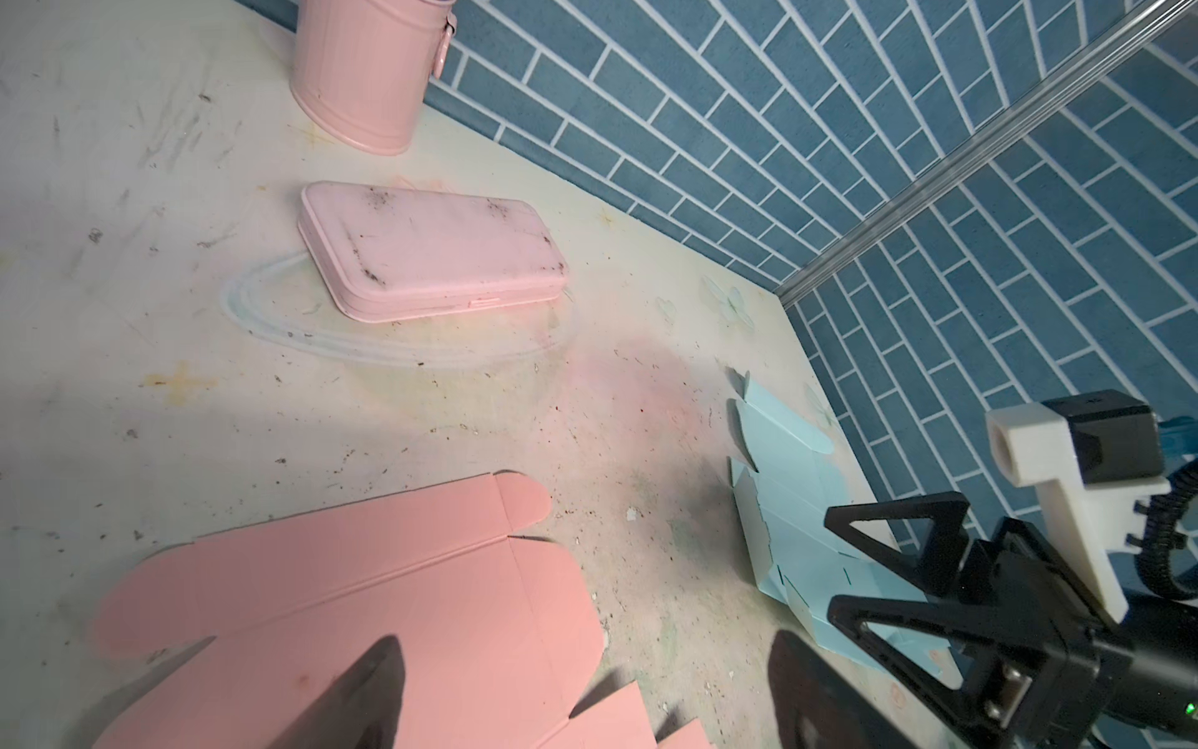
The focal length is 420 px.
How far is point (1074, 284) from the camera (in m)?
0.571
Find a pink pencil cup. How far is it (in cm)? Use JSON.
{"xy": [372, 48], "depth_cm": 29.5}
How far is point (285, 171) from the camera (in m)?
0.297
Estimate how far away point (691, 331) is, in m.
0.552
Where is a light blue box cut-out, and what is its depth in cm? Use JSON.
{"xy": [808, 568], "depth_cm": 45.5}
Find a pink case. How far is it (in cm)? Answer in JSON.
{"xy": [413, 253], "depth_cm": 29.2}
